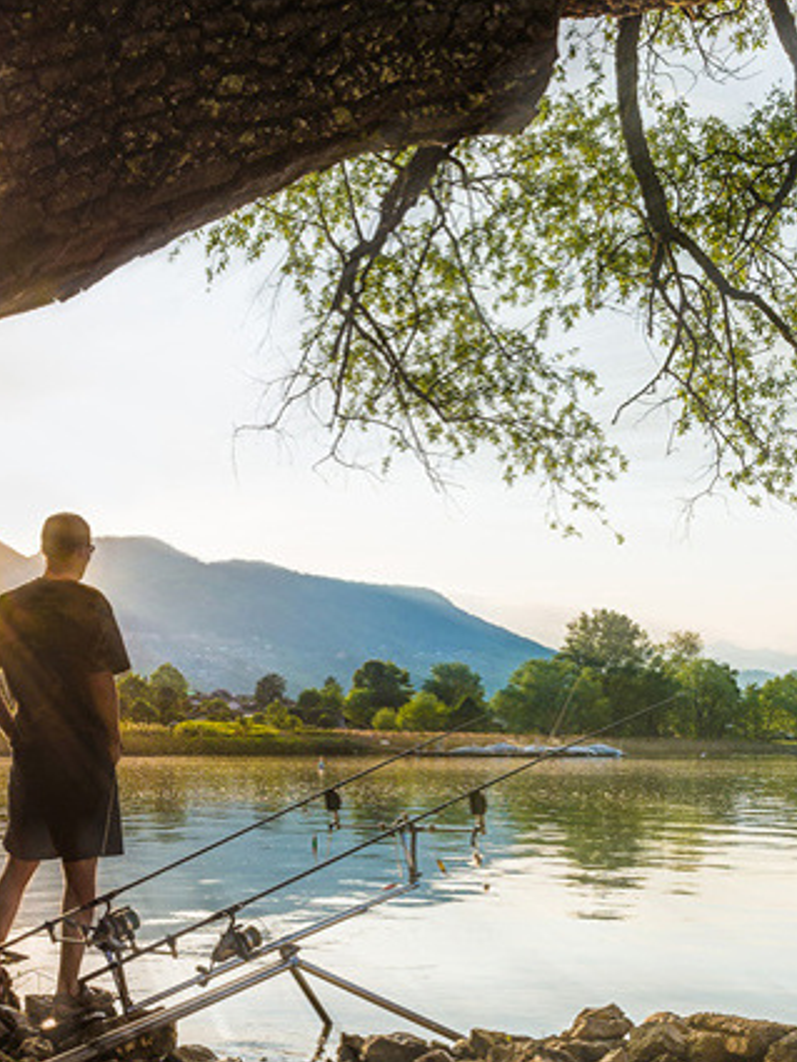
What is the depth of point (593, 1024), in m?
5.40
